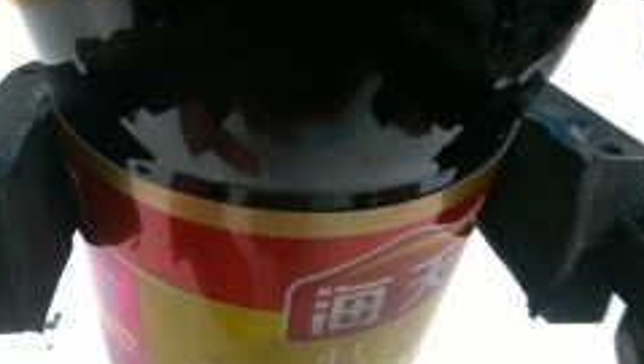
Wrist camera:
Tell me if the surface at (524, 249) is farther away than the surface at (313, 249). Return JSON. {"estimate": true}
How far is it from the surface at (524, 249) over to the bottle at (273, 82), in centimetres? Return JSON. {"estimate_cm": 5.5}
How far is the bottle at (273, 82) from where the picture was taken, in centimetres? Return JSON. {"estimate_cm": 5.9}
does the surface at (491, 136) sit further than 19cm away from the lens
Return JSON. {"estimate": false}
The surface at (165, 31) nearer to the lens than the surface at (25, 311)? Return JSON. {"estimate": true}
